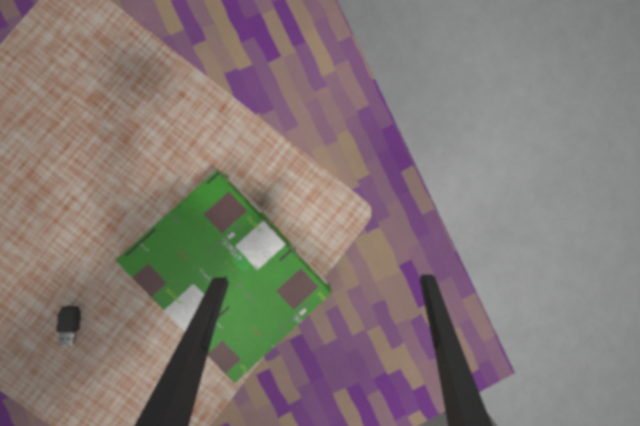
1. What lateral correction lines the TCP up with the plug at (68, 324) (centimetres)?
23.7 left
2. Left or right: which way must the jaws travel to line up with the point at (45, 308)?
left
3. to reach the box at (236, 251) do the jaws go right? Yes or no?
no
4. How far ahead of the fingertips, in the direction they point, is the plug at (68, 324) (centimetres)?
6.6
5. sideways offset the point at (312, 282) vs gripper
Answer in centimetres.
2.1 left
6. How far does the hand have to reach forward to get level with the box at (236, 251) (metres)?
0.101
